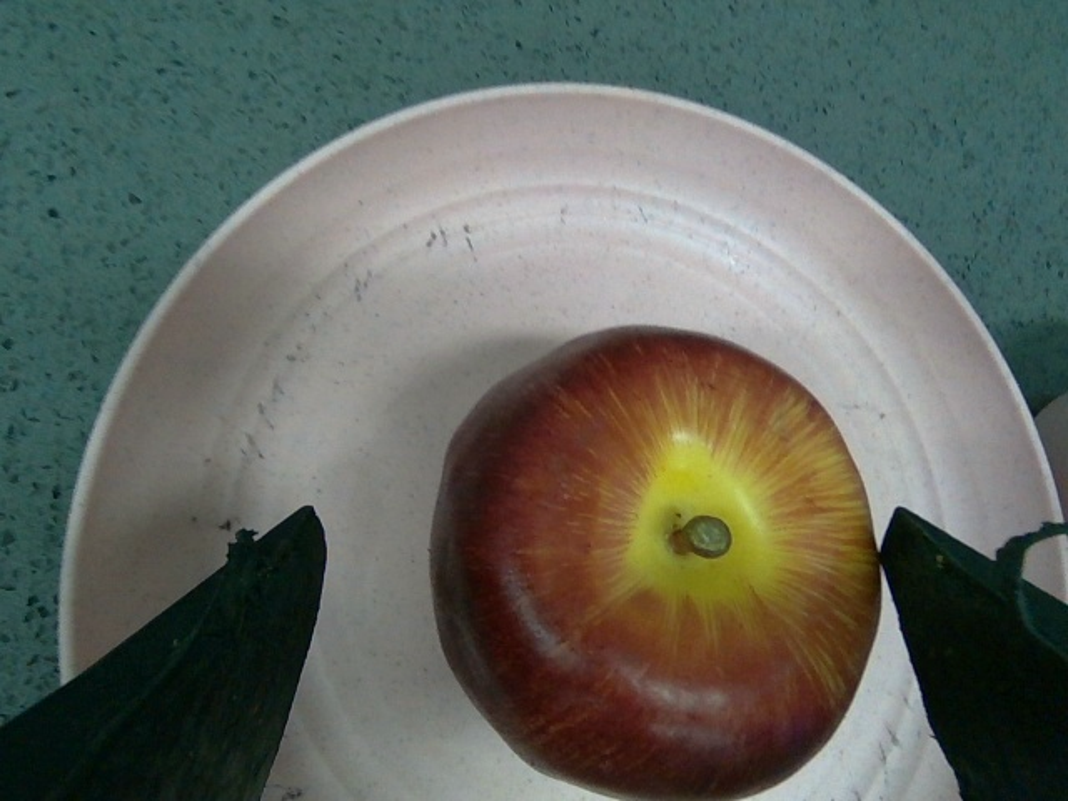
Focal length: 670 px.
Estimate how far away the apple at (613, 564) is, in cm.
10.2
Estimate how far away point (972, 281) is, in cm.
22.1
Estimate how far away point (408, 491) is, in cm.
15.8
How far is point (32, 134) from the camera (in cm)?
16.7
